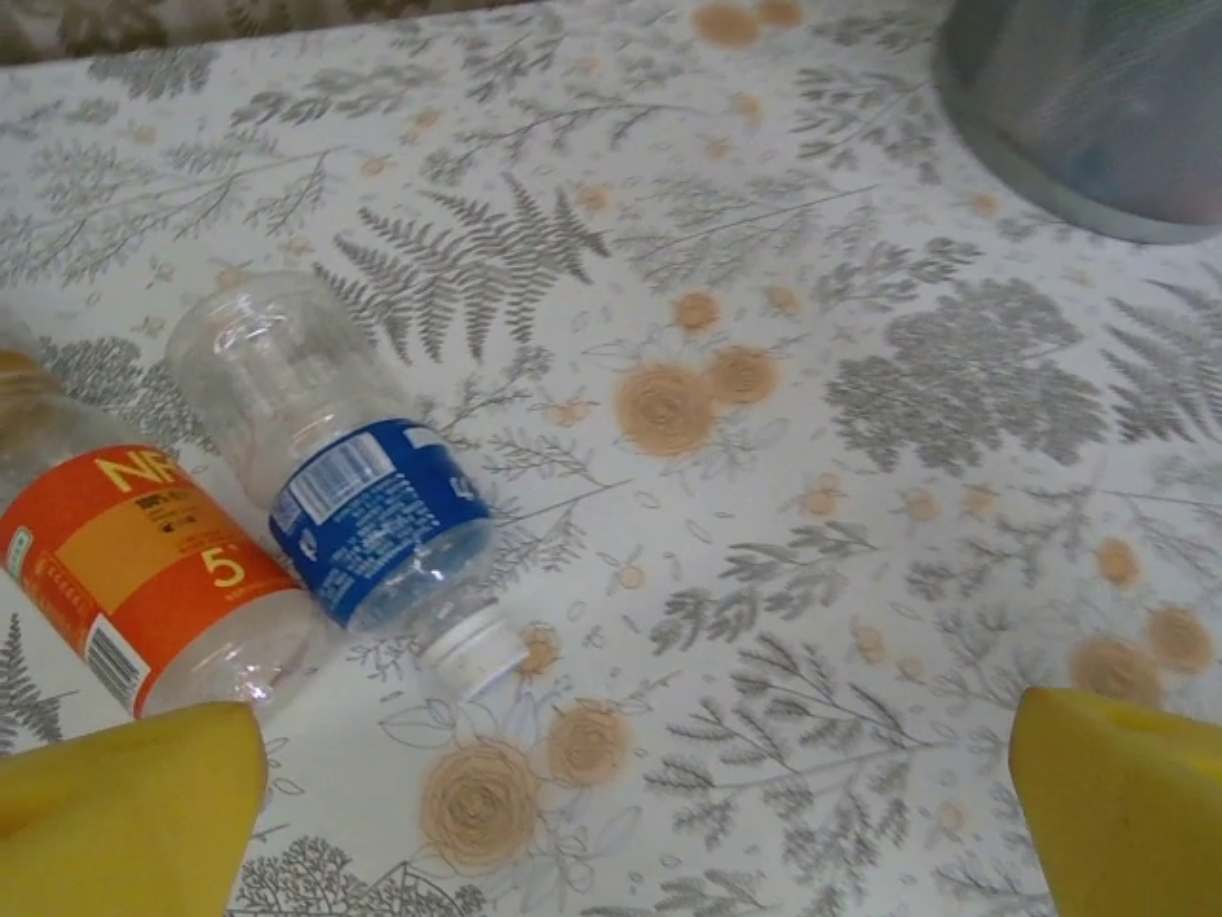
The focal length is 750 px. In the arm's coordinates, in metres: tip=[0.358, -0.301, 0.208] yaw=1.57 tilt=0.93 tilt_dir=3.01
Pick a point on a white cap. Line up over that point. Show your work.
White cap: at (474, 656)
Going straight down, the gripper lands at: (546, 798)
Gap right in the picture ~ -0.027 m
Gap up in the picture ~ 0.040 m
Picture right, in the arm's axes = (cos(yaw), sin(yaw)) = (cos(1.57), sin(1.57)) = (0.001, 1.000)
Picture up, in the arm's axes = (-sin(yaw), cos(yaw)) = (-1.000, 0.001)
Move = gap right * picture right + gap up * picture up = -0.027 * (0.001, 1.000) + 0.040 * (-1.000, 0.001) = (-0.040, -0.027) m
Goal = tip + move = (0.358, -0.301) + (-0.040, -0.027) = (0.318, -0.328) m
Length of the move = sqrt((-0.040)**2 + (-0.027)**2) = 0.048 m
Lined up already (within 0.02 m)? 0.048 >= 0.02, so no
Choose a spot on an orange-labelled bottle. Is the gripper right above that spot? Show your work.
Orange-labelled bottle: at (163, 575)
Going straight down, the gripper lands at: (546, 798)
Gap right in the picture ~ -0.116 m
Gap up in the picture ~ 0.057 m
Picture right, in the arm's axes = (cos(yaw), sin(yaw)) = (cos(1.57), sin(1.57)) = (0.001, 1.000)
Picture up, in the arm's axes = (-sin(yaw), cos(yaw)) = (-1.000, 0.001)
Move = gap right * picture right + gap up * picture up = -0.116 * (0.001, 1.000) + 0.057 * (-1.000, 0.001) = (-0.057, -0.116) m
Goal = tip + move = (0.358, -0.301) + (-0.057, -0.116) = (0.301, -0.417) m
Length of the move = sqrt((-0.057)**2 + (-0.116)**2) = 0.129 m
Lined up (within 0.02 m)? 0.129 >= 0.02, so no
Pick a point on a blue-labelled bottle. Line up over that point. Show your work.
Blue-labelled bottle: at (365, 497)
Going straight down, the gripper lands at: (546, 798)
Gap right in the picture ~ -0.062 m
Gap up in the picture ~ 0.084 m
Picture right, in the arm's axes = (cos(yaw), sin(yaw)) = (cos(1.57), sin(1.57)) = (0.001, 1.000)
Picture up, in the arm's axes = (-sin(yaw), cos(yaw)) = (-1.000, 0.001)
Move = gap right * picture right + gap up * picture up = -0.062 * (0.001, 1.000) + 0.084 * (-1.000, 0.001) = (-0.084, -0.062) m
Goal = tip + move = (0.358, -0.301) + (-0.084, -0.062) = (0.274, -0.363) m
Length of the move = sqrt((-0.084)**2 + (-0.062)**2) = 0.104 m
Lined up already (within 0.02 m)? 0.104 >= 0.02, so no
